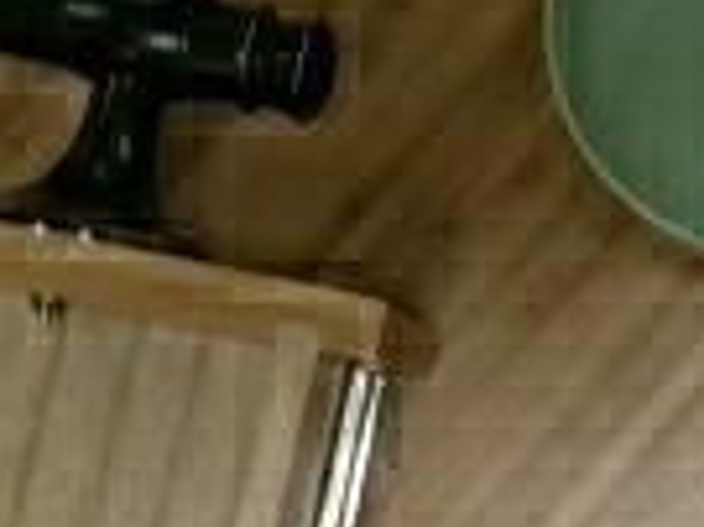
Q1. Give the depth of pixel (247, 138) relative to the camera. No need to be exact.
A1. 0.44 m

Q2. Find the distance between pixel (362, 456) and the camera. No need to be exact.
A2. 0.37 m

Q3. Of pixel (268, 206) and pixel (148, 70), which one is farther from the camera?
A3. pixel (268, 206)

Q4. Please report the distance between the lens and pixel (638, 195). No need to be exact.
A4. 0.42 m

Q5. What's the camera's distance to pixel (617, 54)? No need to be exact.
A5. 0.42 m

